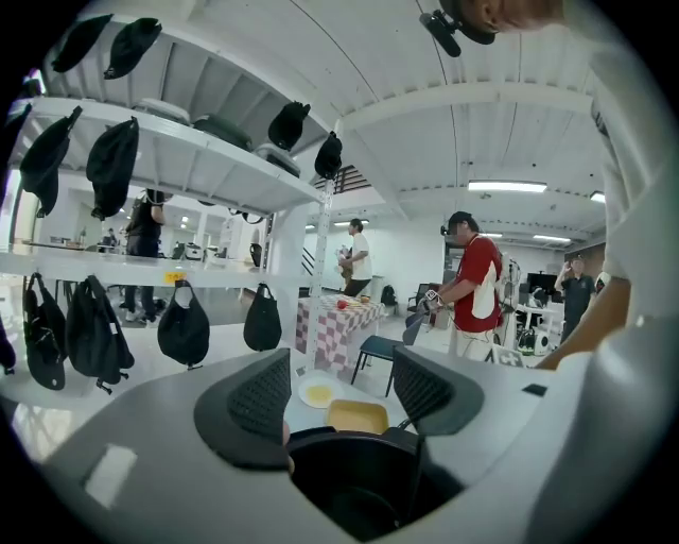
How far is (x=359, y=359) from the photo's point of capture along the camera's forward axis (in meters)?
1.340

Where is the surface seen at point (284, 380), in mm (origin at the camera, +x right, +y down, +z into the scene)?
(-33, 65, 79)

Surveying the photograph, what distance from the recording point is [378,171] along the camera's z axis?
242.6cm

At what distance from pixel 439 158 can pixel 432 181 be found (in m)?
0.659

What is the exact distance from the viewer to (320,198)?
75.9 centimetres

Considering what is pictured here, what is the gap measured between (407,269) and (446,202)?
1870 mm

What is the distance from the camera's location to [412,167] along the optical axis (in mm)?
2305

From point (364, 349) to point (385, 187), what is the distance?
271.3 cm

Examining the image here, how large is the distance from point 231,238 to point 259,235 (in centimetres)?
139.6

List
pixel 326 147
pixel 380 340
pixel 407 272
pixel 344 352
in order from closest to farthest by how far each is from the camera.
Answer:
pixel 326 147 → pixel 344 352 → pixel 380 340 → pixel 407 272

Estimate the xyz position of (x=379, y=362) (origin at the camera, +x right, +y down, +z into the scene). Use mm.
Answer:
(457, 1146, 1791)

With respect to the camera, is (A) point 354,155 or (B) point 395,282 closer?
(A) point 354,155

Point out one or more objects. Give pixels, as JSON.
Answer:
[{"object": "black pressure cooker", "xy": [355, 483]}]

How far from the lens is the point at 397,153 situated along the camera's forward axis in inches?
80.85

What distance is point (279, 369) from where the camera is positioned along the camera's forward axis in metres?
0.076

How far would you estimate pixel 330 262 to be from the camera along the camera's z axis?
482.6cm

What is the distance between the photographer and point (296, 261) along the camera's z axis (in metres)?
1.226

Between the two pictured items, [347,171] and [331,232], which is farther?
[331,232]
